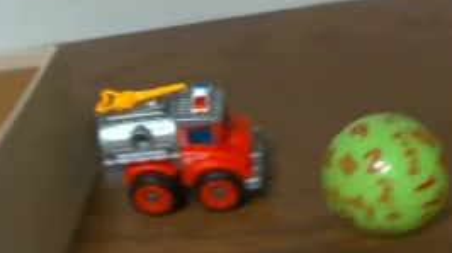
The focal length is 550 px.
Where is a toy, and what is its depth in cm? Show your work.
Location: (186, 145)
Edges: (102, 154), (263, 142)
Size in pixels = √((263 - 102)² + (154 - 142)²) = 161 px
Actual size ≈ 10.4 cm
Distance from the camera = focal length · actual size / size in pixels = 550 · 10.4 / 161 = 35.5 cm
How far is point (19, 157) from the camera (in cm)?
30.4
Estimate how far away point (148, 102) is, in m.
0.346
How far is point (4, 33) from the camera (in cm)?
63.7
